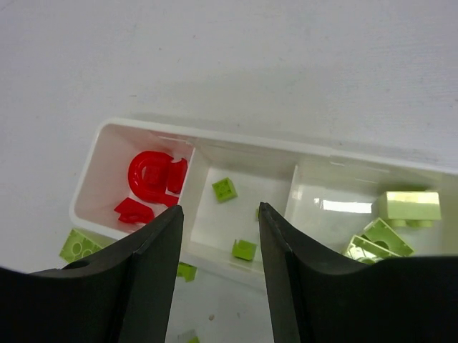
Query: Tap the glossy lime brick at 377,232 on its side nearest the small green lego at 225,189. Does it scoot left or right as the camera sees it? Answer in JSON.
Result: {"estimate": "right"}
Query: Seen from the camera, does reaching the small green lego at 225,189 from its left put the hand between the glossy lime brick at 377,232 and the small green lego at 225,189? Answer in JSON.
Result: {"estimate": "no"}
